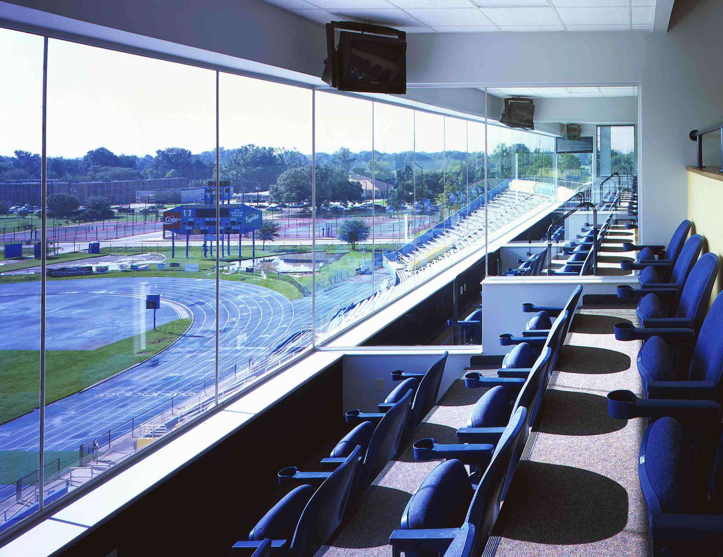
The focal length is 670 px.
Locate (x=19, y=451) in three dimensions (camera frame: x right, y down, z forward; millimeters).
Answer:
(-1514, 767, 2955)

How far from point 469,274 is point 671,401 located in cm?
391

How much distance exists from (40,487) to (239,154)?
243cm

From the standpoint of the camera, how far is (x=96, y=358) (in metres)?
3.37

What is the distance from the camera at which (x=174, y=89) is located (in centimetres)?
399

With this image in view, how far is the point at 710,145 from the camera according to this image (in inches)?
207

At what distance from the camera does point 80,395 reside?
330cm

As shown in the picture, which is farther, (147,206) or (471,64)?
(471,64)

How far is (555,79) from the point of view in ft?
17.9

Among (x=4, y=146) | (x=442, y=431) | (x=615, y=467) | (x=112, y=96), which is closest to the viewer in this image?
(x=615, y=467)

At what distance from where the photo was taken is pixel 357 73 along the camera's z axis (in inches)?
199

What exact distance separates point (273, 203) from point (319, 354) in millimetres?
1486

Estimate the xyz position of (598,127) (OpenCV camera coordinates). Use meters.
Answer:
(1.98, -1.26, 5.57)

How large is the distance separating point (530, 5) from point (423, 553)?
393 cm

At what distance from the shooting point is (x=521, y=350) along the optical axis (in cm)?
358

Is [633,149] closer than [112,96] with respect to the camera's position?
No

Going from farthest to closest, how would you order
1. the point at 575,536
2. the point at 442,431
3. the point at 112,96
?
the point at 442,431, the point at 112,96, the point at 575,536

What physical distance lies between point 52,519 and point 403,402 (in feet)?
5.90

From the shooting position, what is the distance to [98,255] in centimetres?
341

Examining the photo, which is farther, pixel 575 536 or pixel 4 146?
pixel 4 146

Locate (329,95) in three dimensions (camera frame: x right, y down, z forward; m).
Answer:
(-0.27, -1.53, 5.61)

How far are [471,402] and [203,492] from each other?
2213mm

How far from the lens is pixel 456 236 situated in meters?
5.97
